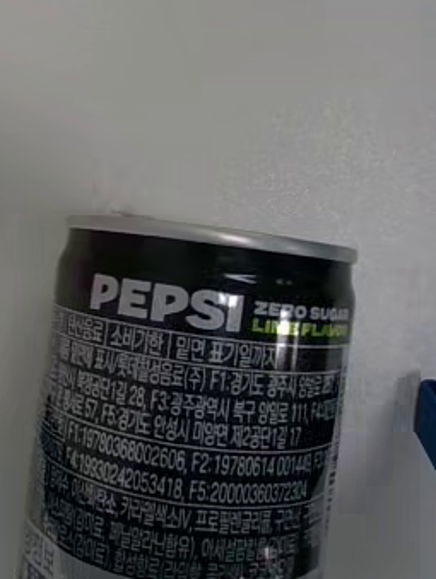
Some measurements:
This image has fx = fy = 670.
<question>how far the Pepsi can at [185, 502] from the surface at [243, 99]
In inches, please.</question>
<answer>~3.3 in.</answer>
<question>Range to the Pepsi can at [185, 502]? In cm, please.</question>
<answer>~10.0 cm.</answer>
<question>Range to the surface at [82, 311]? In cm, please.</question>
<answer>~10.6 cm.</answer>
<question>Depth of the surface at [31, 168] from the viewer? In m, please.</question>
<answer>~0.143 m.</answer>
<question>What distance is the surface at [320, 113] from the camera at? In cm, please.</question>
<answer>~14.2 cm.</answer>
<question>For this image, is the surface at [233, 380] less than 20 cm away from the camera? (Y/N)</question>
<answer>Y.</answer>
